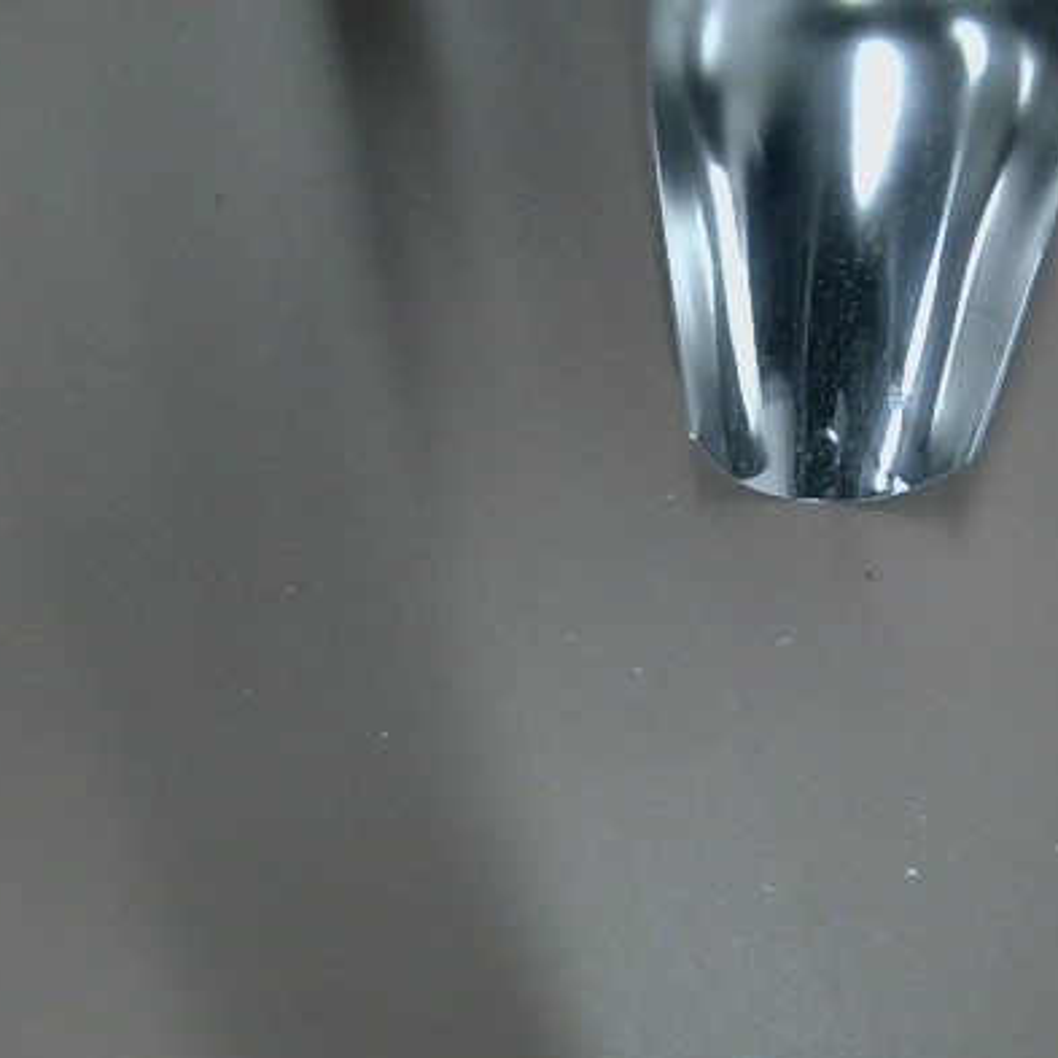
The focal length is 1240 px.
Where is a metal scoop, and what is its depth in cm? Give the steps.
Location: (865, 243)
Edge pixels: (663, 250), (1048, 250)
Apparent span = 1048 − 663 = 385 px
Physical span ≈ 9.0 cm
Distance from the camera = focal length × physical span ÷ apparent span = 1240 × 9.0 ÷ 385 = 29.0 cm
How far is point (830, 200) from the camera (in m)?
0.286
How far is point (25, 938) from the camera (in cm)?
32.3
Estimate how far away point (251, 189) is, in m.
0.305
